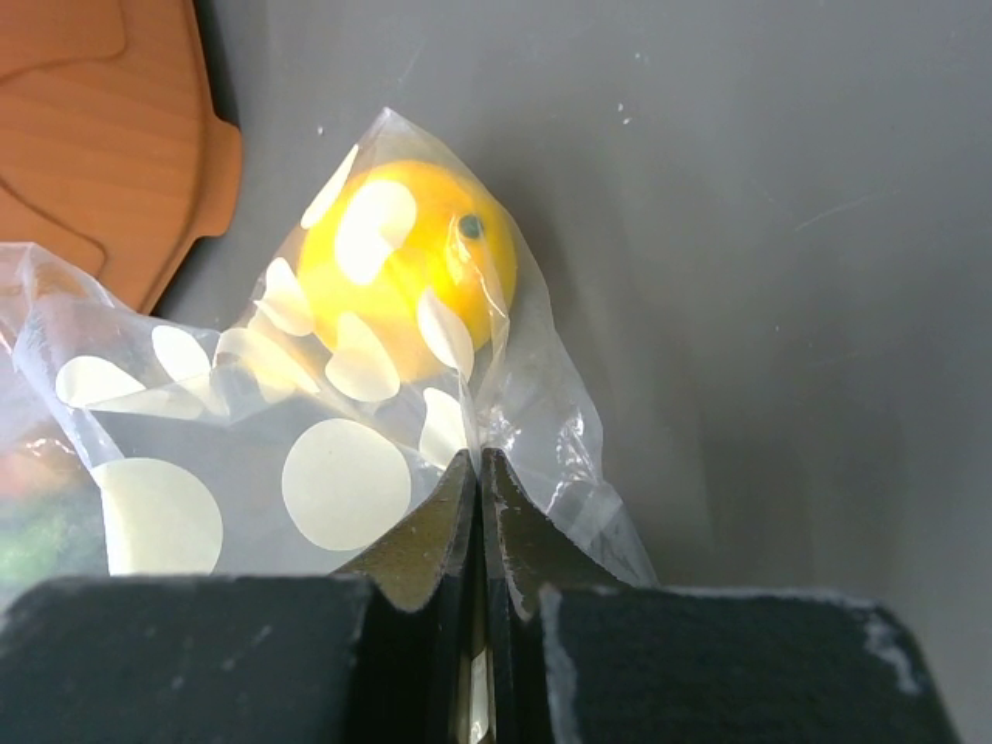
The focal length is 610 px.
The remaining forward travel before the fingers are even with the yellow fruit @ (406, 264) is 0.050 meters.
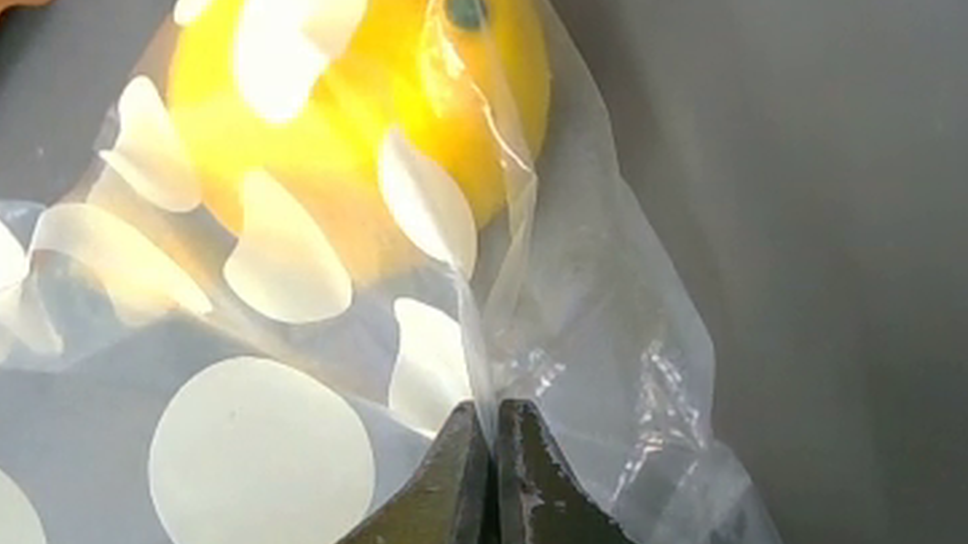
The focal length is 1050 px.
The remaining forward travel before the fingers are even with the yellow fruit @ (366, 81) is 0.046 meters.
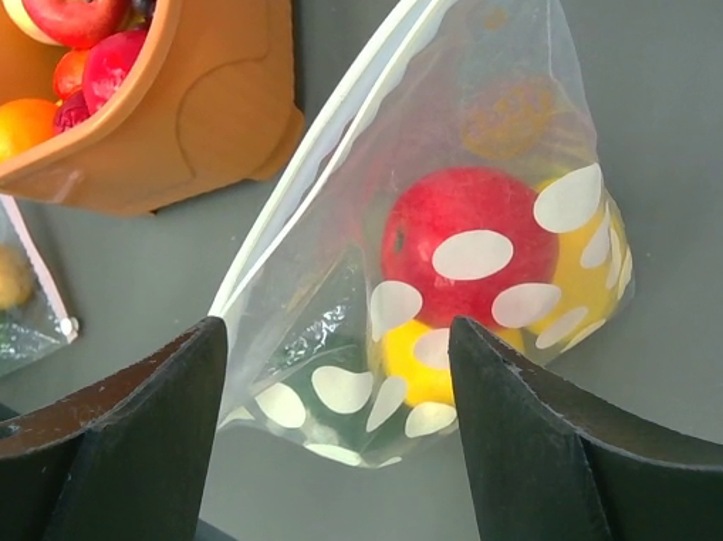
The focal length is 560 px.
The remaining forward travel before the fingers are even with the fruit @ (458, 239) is 0.049 meters.
